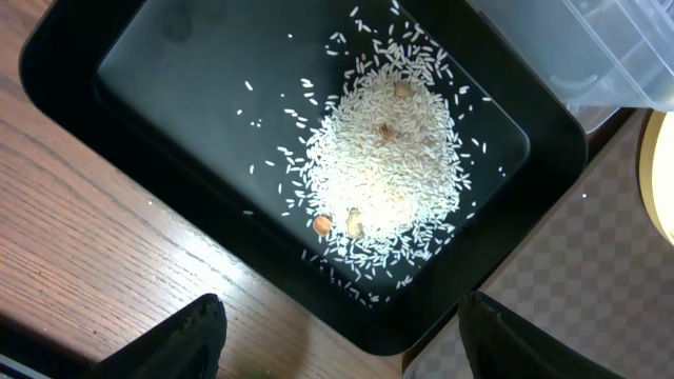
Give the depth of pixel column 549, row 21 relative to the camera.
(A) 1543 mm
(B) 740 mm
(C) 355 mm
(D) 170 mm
(D)

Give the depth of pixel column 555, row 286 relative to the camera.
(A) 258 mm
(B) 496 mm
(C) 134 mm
(A)

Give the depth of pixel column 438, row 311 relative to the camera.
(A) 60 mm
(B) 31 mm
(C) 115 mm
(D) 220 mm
(D)

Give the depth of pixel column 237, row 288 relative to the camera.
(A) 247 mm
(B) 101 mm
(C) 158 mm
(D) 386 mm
(A)

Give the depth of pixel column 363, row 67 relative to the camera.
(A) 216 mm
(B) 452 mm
(A)

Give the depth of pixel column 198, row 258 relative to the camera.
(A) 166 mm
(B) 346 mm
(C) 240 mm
(C)

